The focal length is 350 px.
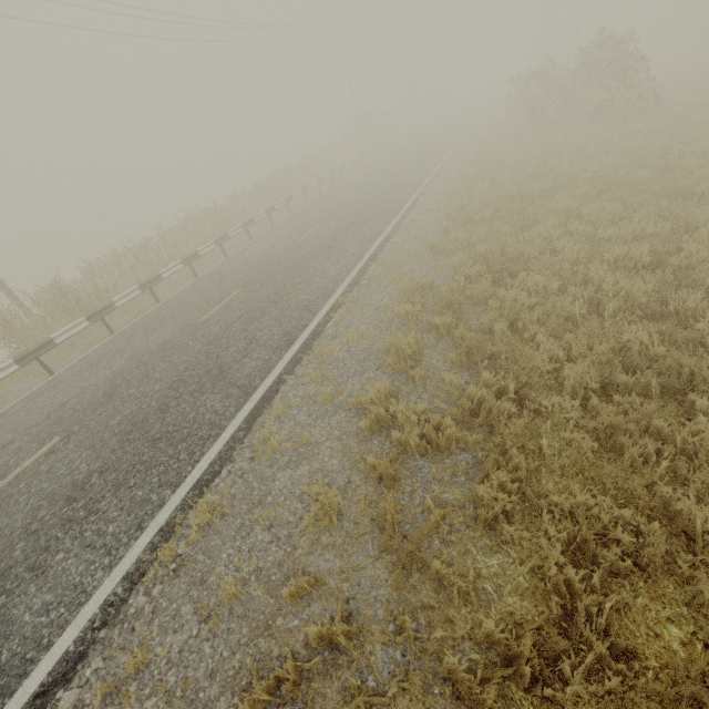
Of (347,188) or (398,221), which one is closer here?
(398,221)

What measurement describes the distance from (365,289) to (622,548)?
709cm

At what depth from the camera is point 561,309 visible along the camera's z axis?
5.86 metres

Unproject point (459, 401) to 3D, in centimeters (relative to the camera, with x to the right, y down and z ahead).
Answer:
(137, 62, 464)

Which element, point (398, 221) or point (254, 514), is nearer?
point (254, 514)

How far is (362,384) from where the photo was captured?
19.4 ft

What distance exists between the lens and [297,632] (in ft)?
10.7

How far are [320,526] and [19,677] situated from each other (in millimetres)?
3150

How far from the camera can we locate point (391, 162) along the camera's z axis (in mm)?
24359

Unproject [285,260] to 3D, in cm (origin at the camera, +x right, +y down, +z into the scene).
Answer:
(-235, -317, 1202)

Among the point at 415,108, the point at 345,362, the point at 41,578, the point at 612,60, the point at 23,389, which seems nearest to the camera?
the point at 41,578

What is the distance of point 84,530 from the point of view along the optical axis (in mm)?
4664

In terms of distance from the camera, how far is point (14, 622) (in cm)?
387

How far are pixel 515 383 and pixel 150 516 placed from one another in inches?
207

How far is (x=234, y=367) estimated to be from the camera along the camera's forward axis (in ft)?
23.4

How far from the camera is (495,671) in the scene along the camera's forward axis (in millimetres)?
2672

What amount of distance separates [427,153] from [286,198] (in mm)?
10665

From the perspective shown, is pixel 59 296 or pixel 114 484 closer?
pixel 114 484

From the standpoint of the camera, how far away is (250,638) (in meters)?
3.30

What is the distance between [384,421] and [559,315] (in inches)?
132

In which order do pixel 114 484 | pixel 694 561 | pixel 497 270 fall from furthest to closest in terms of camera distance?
1. pixel 497 270
2. pixel 114 484
3. pixel 694 561

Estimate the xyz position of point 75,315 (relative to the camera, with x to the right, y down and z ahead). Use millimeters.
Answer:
(-9751, -1376, 12406)
